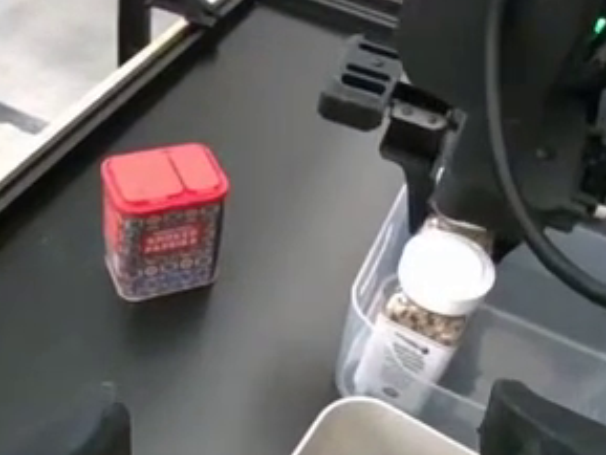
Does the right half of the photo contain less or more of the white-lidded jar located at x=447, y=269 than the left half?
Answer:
More.
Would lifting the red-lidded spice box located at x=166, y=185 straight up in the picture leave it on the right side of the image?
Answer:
No.
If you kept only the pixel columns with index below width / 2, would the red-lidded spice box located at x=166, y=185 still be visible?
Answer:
Yes.
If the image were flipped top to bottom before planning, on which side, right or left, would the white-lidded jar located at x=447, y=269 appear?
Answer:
Right.
